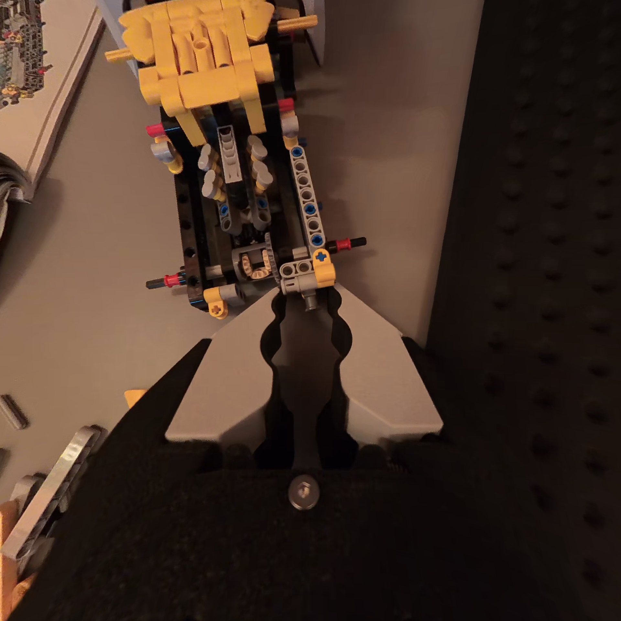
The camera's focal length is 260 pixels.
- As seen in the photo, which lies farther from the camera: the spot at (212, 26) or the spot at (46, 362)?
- The spot at (46, 362)
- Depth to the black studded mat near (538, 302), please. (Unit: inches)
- 5.2 inches
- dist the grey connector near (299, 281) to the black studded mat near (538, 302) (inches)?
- 4.8 inches
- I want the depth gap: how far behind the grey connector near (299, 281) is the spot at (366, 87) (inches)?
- 2.7 inches
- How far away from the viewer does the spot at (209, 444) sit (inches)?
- 2.4 inches
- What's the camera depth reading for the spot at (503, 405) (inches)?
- 4.8 inches
